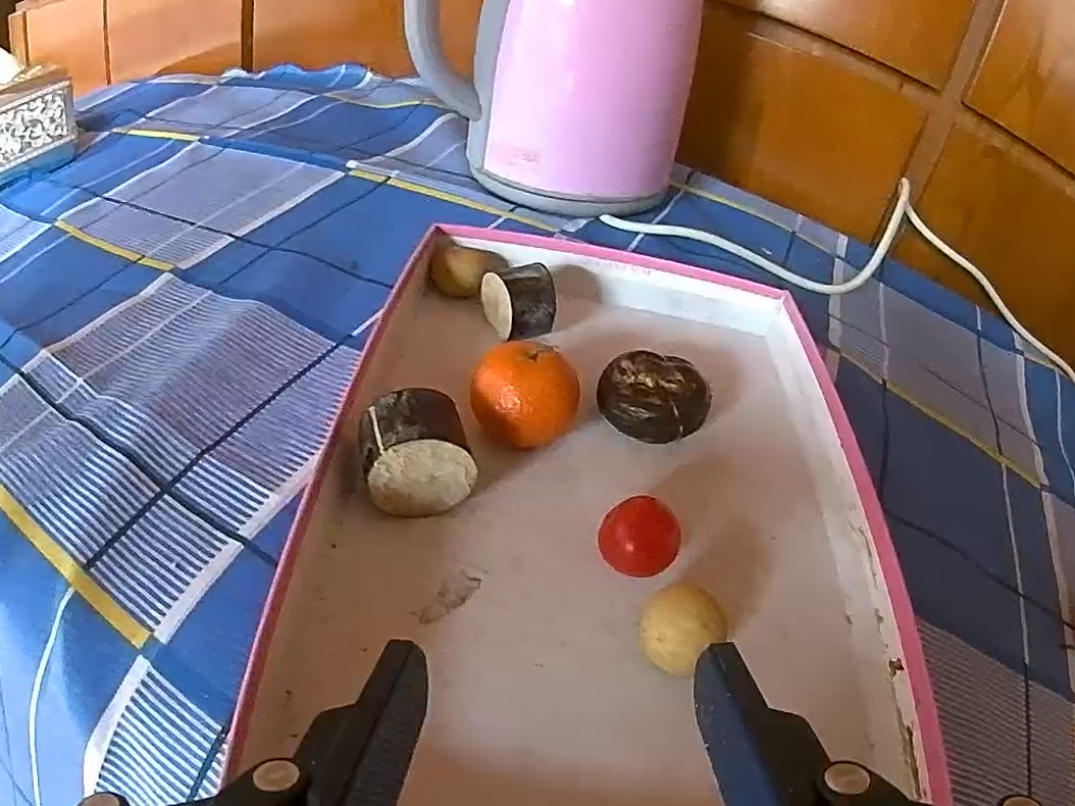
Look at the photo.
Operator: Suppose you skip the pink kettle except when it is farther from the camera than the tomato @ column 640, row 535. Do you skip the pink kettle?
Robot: no
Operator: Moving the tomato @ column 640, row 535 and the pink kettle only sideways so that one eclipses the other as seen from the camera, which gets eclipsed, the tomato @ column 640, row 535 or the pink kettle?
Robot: the pink kettle
